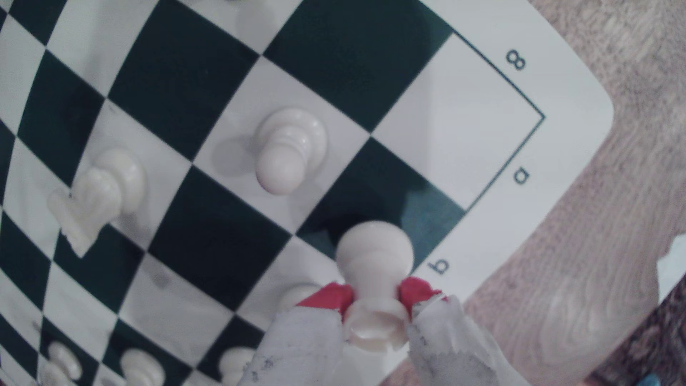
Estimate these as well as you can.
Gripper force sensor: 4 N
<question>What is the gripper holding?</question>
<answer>A white rook</answer>
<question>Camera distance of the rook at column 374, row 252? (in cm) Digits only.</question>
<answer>11.6</answer>
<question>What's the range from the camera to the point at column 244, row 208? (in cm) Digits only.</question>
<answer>12.4</answer>
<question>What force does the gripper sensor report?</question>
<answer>4 N</answer>
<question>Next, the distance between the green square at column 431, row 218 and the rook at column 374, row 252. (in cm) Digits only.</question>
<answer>2.2</answer>
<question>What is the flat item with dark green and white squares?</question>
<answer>A chessboard</answer>
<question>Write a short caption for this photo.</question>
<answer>A robot gripper works above a green and white board with white game pieces on a wooden surface.</answer>
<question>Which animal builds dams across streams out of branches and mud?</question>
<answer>The beaver</answer>
